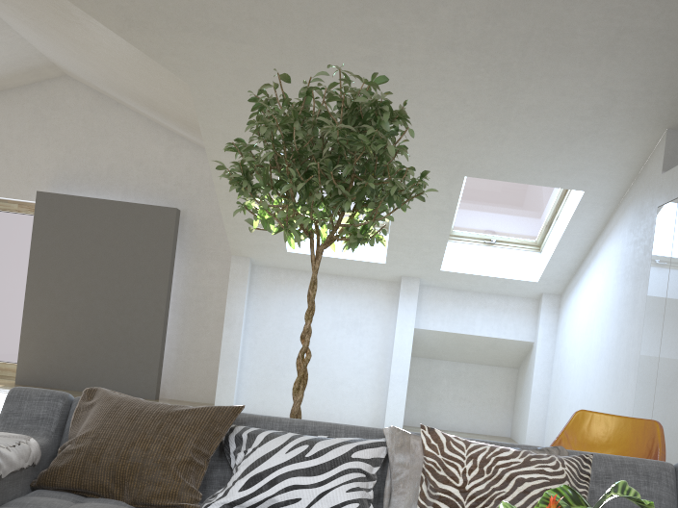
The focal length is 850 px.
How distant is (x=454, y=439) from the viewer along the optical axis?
2.59 meters

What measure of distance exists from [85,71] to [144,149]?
134 centimetres

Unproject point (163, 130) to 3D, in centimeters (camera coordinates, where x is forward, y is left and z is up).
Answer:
(1063, 207, 145)

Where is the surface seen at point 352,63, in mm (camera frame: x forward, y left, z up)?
(6359, -103, 1362)

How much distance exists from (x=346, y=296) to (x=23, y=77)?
457 cm

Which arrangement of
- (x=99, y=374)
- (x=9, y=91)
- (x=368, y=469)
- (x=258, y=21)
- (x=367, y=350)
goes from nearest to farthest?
(x=368, y=469)
(x=258, y=21)
(x=367, y=350)
(x=99, y=374)
(x=9, y=91)

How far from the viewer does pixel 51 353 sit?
10.1 meters

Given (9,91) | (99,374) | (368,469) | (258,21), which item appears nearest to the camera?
(368,469)

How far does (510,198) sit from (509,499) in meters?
6.21

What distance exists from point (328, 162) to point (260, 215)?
1.25 ft

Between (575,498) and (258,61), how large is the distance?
554 cm

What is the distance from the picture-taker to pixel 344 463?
2.63 metres

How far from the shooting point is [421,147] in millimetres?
7161

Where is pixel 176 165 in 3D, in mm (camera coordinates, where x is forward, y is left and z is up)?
(10589, 1919, 1040)

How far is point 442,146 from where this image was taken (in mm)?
7107

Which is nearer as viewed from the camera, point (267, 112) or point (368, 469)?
point (368, 469)

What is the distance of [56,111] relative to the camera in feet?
35.1

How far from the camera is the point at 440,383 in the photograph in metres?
10.2

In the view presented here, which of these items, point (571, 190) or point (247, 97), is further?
point (571, 190)

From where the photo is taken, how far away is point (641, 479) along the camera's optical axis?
110 inches

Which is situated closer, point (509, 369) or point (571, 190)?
point (571, 190)

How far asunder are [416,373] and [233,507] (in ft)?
25.7

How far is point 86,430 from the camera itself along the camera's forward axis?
272 cm
